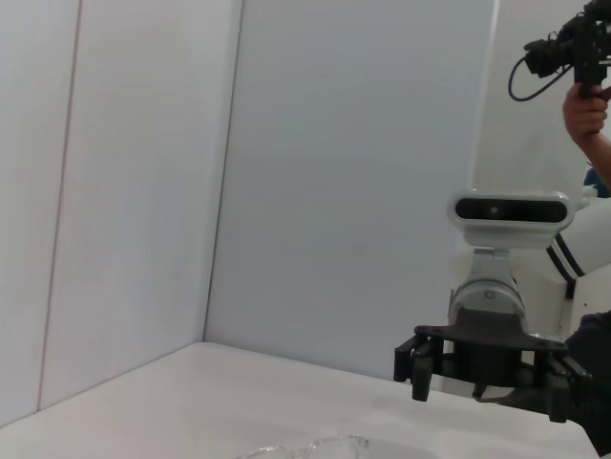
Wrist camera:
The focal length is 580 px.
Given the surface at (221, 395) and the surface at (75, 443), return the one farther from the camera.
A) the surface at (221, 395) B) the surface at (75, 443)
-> A) the surface at (221, 395)
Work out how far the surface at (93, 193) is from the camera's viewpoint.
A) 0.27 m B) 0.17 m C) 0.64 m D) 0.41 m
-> C) 0.64 m
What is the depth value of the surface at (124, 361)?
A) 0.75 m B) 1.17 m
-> A) 0.75 m
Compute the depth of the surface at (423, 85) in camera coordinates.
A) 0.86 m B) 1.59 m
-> A) 0.86 m
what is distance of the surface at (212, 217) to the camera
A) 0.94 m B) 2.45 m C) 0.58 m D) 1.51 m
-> A) 0.94 m
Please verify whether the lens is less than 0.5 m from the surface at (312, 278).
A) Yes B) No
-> B) No
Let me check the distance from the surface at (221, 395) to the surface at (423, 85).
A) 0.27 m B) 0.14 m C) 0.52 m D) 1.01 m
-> C) 0.52 m
